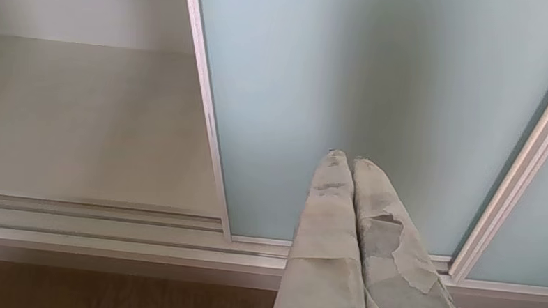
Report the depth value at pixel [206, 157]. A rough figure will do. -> It's about 90 centimetres away.
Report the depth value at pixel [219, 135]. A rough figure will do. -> It's about 60 centimetres away.
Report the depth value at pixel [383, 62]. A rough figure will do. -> It's about 47 centimetres away.
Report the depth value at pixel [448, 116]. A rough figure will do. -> It's about 50 centimetres away.
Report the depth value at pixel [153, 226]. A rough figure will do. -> It's about 80 centimetres away.
